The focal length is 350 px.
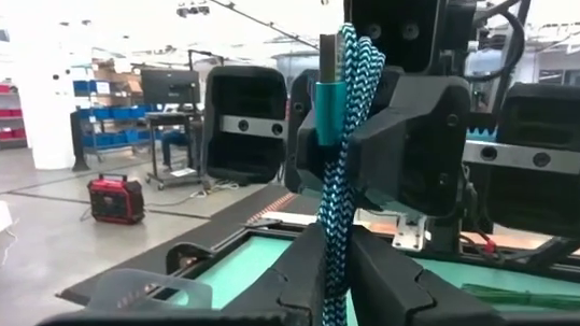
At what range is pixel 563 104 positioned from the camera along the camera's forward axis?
0.506ft

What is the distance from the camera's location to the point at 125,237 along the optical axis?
266.4cm

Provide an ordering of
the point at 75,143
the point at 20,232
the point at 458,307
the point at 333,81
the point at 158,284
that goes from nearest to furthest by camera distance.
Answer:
1. the point at 458,307
2. the point at 333,81
3. the point at 158,284
4. the point at 20,232
5. the point at 75,143

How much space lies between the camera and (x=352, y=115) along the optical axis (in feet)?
0.343

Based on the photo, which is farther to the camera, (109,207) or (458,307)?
(109,207)

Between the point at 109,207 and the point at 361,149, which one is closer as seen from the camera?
the point at 361,149

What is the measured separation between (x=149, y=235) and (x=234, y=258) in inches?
91.39

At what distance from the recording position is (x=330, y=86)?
0.099 m

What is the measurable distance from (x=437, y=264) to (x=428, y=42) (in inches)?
19.27

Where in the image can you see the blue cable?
[337,174]

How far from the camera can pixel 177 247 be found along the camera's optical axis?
1.941 ft

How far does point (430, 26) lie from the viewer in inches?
7.24

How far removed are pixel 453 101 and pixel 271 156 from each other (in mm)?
94

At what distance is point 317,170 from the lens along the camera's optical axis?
0.357 ft

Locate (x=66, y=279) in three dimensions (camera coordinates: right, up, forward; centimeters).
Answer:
(-133.2, -69.4, 209.1)

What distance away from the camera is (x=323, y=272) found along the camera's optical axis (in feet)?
0.244

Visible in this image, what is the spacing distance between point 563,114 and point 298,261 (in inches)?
6.04

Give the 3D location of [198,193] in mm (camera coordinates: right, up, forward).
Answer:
(-980, -327, 3787)
